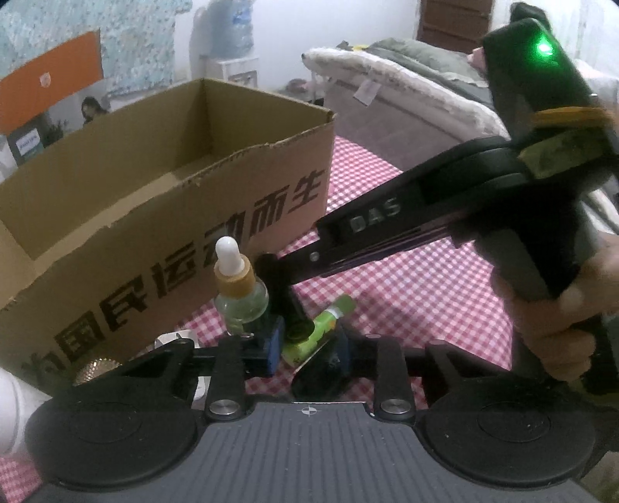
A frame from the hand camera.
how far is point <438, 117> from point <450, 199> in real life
approx. 52.2 cm

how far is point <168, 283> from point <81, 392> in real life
approx. 12.3 cm

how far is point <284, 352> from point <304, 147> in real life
approx. 13.9 cm

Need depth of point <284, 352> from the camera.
approx. 18.4 cm

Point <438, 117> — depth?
approx. 48.5 cm

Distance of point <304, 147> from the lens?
approx. 19.2 cm

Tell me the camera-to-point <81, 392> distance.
approx. 5.3 cm

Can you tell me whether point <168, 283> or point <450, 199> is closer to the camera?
point <450, 199>

